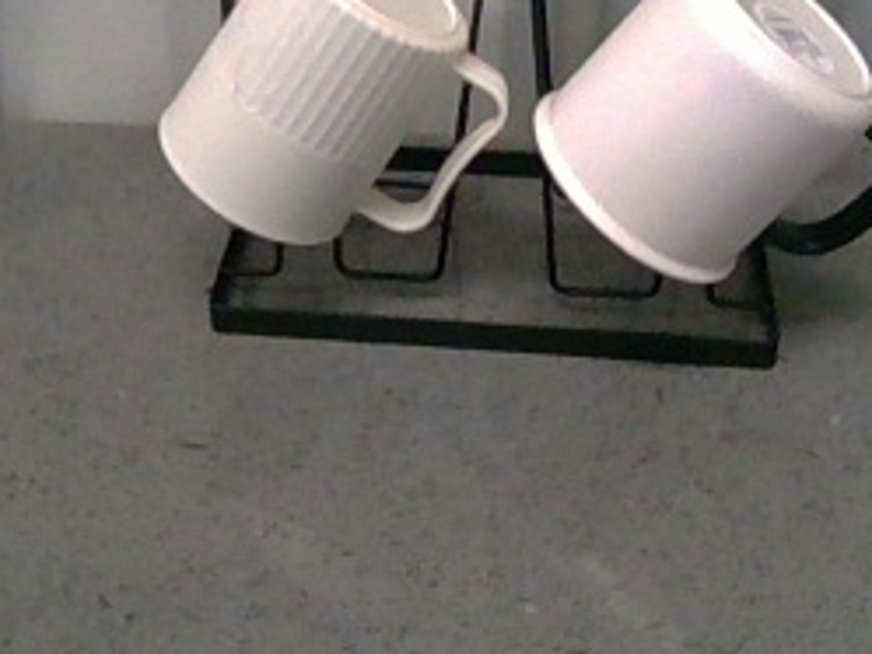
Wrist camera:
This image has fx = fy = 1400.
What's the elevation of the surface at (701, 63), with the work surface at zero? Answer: around 141 mm
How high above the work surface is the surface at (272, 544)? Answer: around 0 mm
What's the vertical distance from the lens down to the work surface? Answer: around 350 mm
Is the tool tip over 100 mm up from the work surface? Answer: yes
